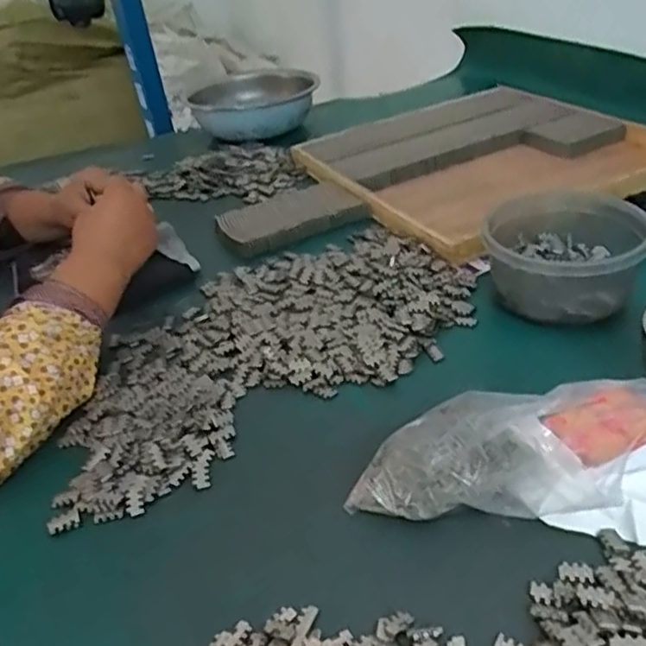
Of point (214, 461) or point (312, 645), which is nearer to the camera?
point (312, 645)

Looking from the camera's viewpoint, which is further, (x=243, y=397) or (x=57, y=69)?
(x=57, y=69)

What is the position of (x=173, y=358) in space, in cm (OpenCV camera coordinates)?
(-14.3, 3.4, 62.7)

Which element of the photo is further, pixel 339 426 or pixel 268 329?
pixel 268 329

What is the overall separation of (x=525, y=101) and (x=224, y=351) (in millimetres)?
665

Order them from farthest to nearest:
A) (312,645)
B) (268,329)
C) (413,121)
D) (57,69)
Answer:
(57,69), (413,121), (268,329), (312,645)

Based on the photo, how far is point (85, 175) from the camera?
81.8 cm

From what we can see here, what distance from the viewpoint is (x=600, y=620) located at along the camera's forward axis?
1.174 ft

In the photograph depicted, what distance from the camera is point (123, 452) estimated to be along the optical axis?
514 mm

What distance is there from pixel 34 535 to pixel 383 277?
39.5cm

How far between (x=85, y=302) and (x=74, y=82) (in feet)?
7.222

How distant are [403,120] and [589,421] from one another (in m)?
0.682

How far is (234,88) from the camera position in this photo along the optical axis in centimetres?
116.7

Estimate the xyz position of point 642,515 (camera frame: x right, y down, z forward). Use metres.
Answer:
(0.197, 0.119, 0.405)

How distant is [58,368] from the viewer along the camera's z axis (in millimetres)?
551

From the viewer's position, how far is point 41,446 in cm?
54.8

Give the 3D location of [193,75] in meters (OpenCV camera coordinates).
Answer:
(-0.401, -0.763, 2.024)

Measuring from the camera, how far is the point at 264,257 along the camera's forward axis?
2.471 ft

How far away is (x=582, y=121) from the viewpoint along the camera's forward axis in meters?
0.920

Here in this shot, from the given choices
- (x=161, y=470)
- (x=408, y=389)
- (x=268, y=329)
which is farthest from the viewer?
(x=268, y=329)

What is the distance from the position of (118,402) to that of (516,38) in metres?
1.090

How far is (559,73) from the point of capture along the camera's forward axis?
1.189m

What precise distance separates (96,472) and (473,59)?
3.804 ft
